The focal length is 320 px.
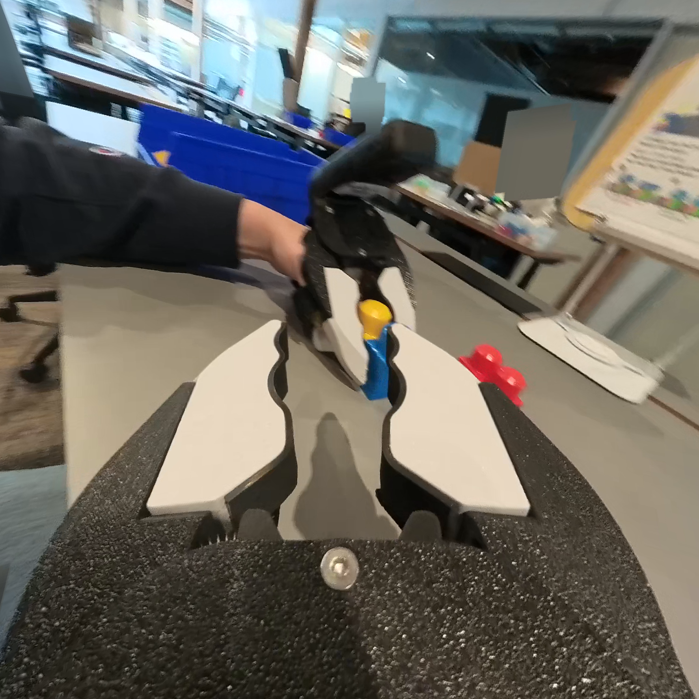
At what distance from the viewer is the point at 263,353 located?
0.337ft

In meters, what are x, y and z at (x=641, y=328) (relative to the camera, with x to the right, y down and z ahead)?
(2.827, -0.200, 3.172)

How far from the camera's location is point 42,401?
2.944ft

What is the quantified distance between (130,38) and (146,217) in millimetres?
6560

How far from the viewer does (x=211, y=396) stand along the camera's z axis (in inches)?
3.35

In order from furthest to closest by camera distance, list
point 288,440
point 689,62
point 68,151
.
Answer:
point 689,62 > point 68,151 > point 288,440

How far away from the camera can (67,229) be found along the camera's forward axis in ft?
0.795

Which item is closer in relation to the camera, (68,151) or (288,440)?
(288,440)

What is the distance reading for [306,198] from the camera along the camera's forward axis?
0.490 metres

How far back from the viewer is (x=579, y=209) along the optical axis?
477 mm

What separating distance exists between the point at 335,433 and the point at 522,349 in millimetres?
298

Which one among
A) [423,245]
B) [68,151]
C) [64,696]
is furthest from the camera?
[423,245]

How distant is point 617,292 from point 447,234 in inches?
84.36

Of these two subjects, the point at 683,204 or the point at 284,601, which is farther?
the point at 683,204

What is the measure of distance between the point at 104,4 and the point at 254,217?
649.1cm

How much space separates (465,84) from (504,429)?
5.818 metres

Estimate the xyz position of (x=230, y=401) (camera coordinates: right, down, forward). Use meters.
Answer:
(-0.032, 0.014, 0.084)

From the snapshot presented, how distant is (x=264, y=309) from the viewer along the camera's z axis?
0.881 feet

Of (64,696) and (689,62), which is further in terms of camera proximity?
(689,62)

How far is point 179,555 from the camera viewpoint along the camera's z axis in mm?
52

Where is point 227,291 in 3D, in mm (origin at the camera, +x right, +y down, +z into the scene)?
(-106, -50, 274)

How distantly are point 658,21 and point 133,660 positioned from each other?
482.4 cm

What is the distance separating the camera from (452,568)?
0.049m
